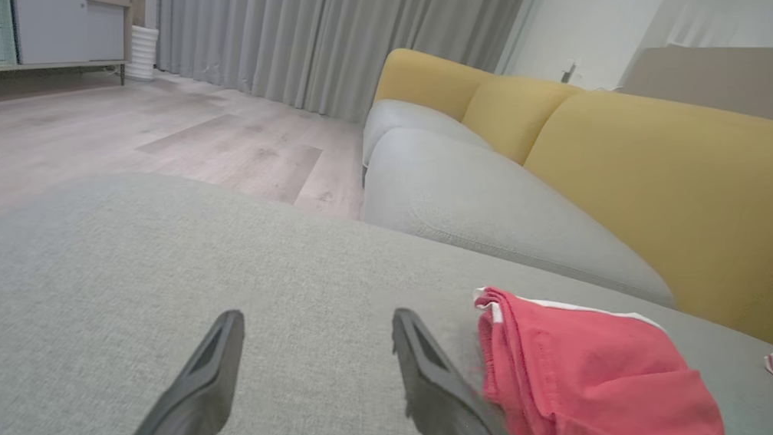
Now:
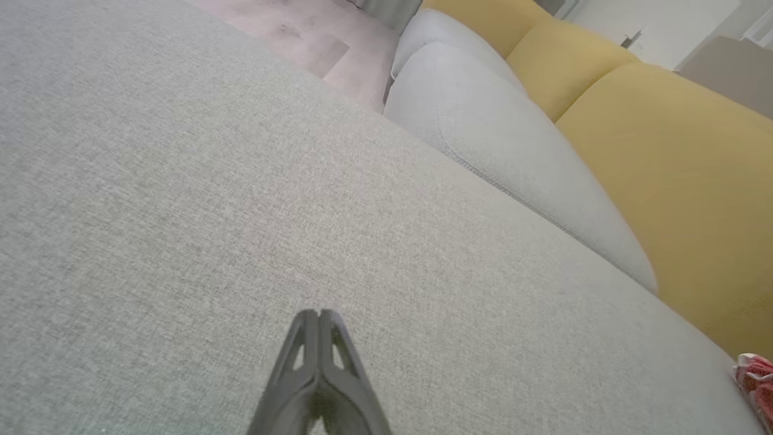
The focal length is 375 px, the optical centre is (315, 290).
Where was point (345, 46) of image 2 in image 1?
[318, 150]
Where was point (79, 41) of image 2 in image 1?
[95, 246]
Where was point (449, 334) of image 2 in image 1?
hidden
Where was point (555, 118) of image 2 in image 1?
[522, 161]
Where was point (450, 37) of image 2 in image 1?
[406, 120]
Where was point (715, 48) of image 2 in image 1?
[647, 59]
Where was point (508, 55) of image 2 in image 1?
[462, 117]
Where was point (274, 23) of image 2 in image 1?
[252, 149]
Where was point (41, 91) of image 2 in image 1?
[72, 300]
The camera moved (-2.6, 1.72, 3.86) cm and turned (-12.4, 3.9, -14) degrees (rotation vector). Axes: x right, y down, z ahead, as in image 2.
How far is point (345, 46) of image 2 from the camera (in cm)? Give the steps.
Same point in image 1: (318, 150)
Lens distortion: small
With the camera's turn undone = (318, 150) rotated by (12.4, -3.9, 14) degrees = (340, 51)
Disparity in x = 340 - 345 = -5 px, too small to triangulate
Estimated depth ~ 202.5 cm
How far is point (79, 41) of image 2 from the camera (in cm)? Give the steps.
Same point in image 1: (95, 246)
Lens distortion: too large to triangulate
Estimated depth ~ 23.2 cm
